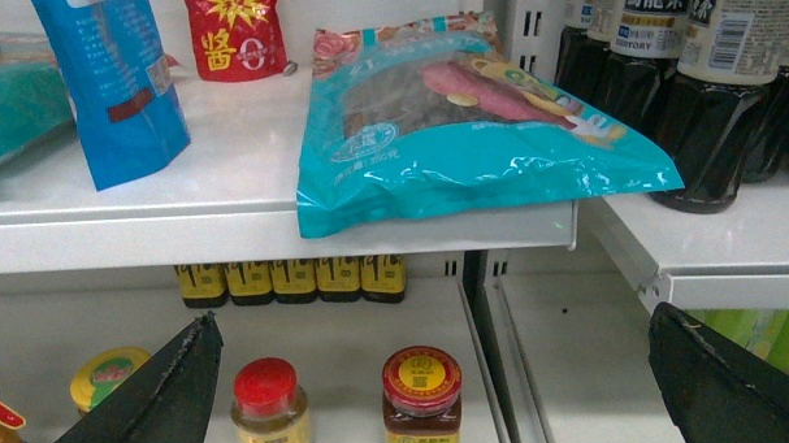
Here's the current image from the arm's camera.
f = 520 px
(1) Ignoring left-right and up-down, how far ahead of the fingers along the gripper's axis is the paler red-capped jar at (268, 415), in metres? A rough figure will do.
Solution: About 0.22 metres.
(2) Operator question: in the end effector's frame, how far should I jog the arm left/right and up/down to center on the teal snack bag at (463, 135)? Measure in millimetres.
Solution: The sideways and vertical offset from the gripper's axis to the teal snack bag at (463, 135) is 37 millimetres right and 38 millimetres down.
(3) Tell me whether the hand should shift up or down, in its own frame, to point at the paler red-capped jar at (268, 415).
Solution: Go down.
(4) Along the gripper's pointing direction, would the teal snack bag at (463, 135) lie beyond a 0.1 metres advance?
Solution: yes
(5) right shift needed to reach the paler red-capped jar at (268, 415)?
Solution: no
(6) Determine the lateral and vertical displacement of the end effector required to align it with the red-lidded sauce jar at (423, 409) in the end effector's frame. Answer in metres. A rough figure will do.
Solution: Move the gripper 0.03 metres right and 0.29 metres down.
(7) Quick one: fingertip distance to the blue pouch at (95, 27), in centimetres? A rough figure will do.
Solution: I estimate 29 centimetres.
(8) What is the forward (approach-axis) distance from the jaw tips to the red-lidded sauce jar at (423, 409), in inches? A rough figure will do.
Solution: That'd be 9 inches.
